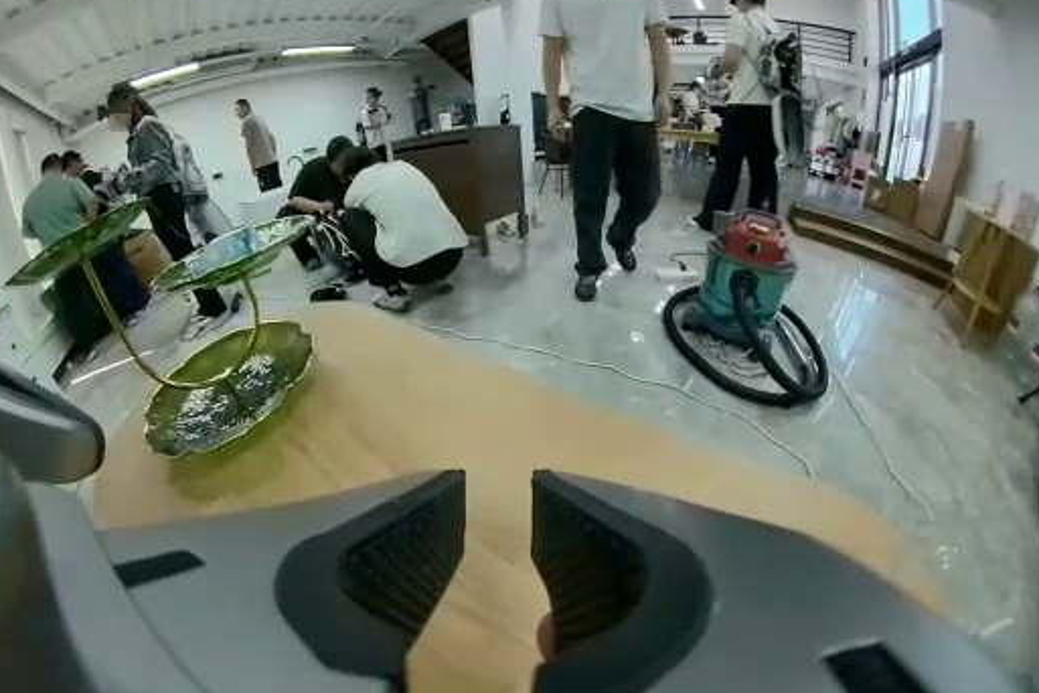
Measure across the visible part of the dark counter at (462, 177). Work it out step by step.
Physical size ~ 60.6 cm
Edges: (456, 131), (470, 235)
Size in pixels = sqrt((470 - 456)**2 + (235 - 131)**2) = 105 px
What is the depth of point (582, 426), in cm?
26.5
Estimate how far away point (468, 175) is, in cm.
161.6
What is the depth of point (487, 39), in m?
3.592
